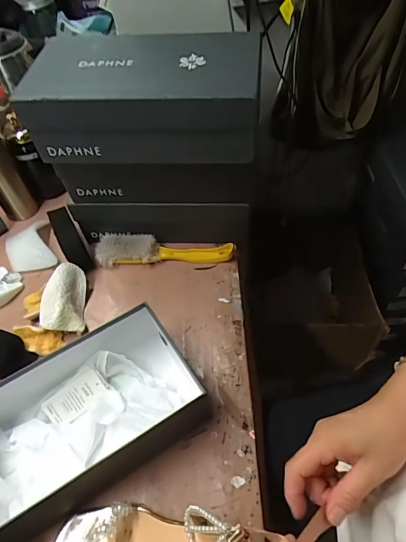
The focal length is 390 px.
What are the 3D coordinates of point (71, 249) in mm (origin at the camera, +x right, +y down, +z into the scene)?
(-228, -36, 699)

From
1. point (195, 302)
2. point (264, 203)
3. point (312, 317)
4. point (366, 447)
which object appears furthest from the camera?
point (312, 317)

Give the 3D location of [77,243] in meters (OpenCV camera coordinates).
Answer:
(-0.218, -0.047, 0.704)

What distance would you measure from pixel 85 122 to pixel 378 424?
464mm

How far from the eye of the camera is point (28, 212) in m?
0.782

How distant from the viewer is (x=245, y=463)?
1.567ft

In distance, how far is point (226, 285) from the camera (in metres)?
0.643

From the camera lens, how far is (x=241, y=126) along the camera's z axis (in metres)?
0.493

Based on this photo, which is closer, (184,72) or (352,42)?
(184,72)

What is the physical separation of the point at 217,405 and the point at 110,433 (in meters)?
0.144

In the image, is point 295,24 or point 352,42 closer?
point 295,24

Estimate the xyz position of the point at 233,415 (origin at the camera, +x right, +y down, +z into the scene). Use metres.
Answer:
(0.041, 0.193, 0.514)

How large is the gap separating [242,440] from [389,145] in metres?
0.736

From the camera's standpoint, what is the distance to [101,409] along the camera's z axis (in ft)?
1.617

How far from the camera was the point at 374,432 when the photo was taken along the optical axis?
0.321 meters

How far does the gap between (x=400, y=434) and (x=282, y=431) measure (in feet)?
0.839

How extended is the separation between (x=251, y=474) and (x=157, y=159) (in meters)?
0.423

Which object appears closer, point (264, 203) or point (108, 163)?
point (108, 163)

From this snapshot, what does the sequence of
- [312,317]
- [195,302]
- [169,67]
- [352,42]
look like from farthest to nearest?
[312,317], [352,42], [195,302], [169,67]

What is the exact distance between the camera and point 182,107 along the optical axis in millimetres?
474

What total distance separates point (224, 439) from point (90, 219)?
1.373 ft

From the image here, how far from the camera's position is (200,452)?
49.1 centimetres

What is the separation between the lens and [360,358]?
982mm
